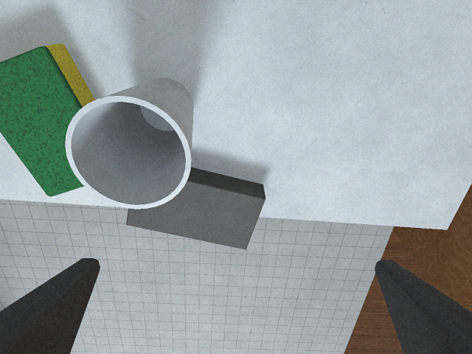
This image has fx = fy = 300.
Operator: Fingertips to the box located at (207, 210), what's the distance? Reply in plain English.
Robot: 176 mm.
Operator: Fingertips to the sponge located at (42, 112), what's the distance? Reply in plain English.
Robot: 209 mm.
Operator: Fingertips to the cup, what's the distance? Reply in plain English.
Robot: 158 mm.
